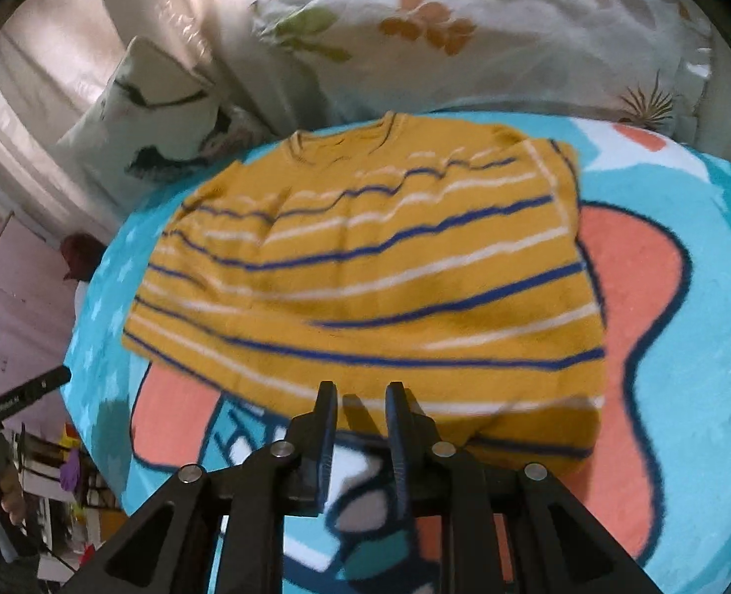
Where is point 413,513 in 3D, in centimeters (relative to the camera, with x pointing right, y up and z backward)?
(1.3, -5.5, -6.3)

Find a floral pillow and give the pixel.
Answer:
(488,39)

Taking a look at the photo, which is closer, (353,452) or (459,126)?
(353,452)

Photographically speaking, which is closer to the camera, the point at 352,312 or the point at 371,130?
the point at 352,312

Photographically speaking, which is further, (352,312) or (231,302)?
(231,302)

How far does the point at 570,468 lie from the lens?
0.337 ft

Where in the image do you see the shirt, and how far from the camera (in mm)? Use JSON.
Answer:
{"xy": [364, 277], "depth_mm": 188}

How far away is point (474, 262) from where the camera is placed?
6.11 inches

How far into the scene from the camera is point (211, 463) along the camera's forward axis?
0.175 metres

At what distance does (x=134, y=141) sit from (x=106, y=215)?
14.73 inches

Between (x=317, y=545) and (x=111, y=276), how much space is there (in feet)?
1.865

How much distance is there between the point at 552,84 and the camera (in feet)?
0.625

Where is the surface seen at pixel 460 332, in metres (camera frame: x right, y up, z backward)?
(0.049, -0.018, -0.152)

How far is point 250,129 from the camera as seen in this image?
0.394m

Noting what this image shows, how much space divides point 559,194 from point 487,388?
12.7 cm

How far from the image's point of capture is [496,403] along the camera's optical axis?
0.124 metres

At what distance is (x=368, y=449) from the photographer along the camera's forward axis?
5.83 inches

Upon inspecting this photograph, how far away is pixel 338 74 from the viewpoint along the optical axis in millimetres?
269

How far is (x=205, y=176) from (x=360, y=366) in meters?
0.425
